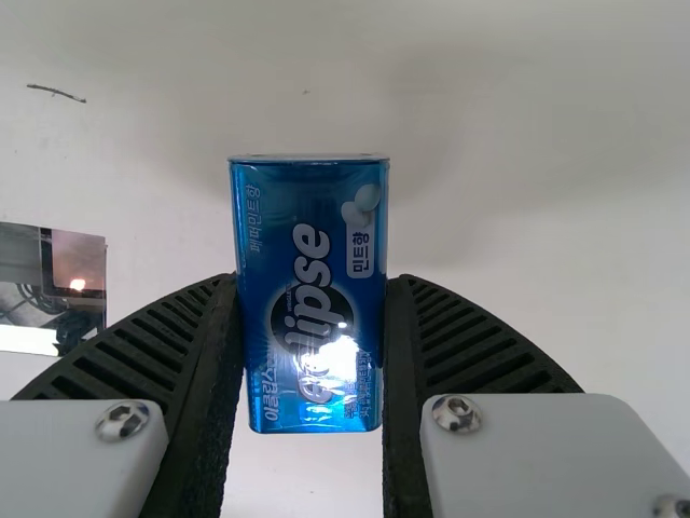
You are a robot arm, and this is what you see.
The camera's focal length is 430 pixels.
Tell me how far into the scene the blue box near [311, 281] sits, measured from the camera.
Options: 104 mm | 206 mm

104 mm

Is point [457, 287] in front of point [405, 311], as seen from the camera?
Options: No | Yes

No

Tell me the distance from the viewpoint to point [428, 126].
Options: 38 mm | 170 mm | 81 mm

170 mm

how far away is the blue box near [311, 281] from point [357, 192]
Options: 24 mm | 70 mm | 35 mm | 49 mm

24 mm

